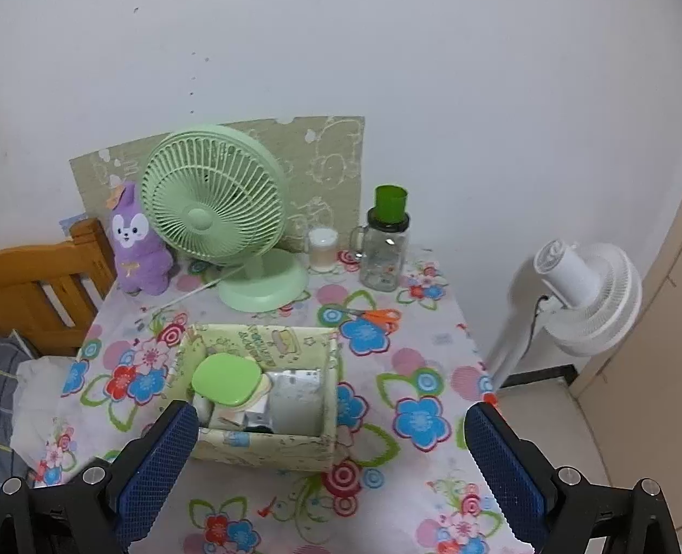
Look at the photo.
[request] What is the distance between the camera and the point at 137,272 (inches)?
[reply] 22.1 in
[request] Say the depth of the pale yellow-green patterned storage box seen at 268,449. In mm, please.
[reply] 301 mm
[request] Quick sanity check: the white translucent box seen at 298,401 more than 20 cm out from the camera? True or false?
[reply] true
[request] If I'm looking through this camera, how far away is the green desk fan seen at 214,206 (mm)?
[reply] 388 mm
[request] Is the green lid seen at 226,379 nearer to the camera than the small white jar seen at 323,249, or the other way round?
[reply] the green lid
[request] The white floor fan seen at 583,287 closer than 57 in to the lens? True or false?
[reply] true
